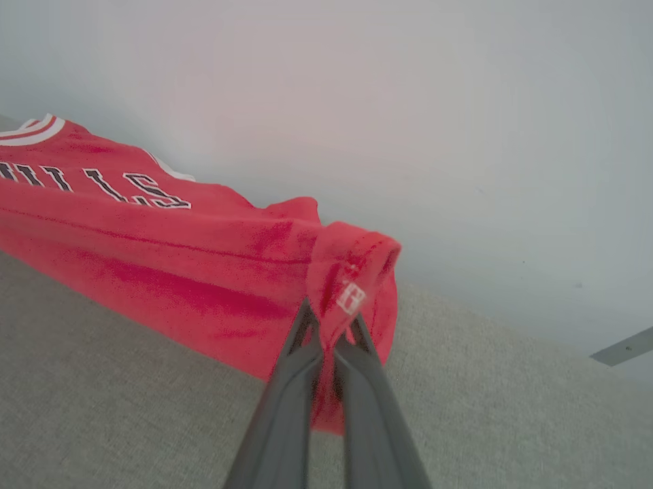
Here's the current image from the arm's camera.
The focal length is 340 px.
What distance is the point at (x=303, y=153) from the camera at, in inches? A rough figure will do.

15 inches from the camera.

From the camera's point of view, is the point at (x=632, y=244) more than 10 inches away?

yes

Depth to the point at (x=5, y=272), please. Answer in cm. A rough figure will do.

25 centimetres from the camera.

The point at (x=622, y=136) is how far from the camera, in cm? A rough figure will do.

I'd estimate 27 centimetres.

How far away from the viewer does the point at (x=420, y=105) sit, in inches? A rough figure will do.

It's 12 inches away.

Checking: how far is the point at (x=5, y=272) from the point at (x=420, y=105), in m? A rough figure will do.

Approximately 0.37 metres.

